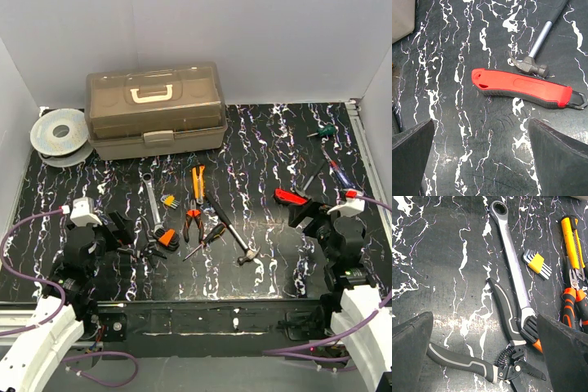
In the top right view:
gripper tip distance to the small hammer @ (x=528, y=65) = 136 millimeters
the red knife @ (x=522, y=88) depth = 232 millimeters
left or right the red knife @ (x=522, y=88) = right
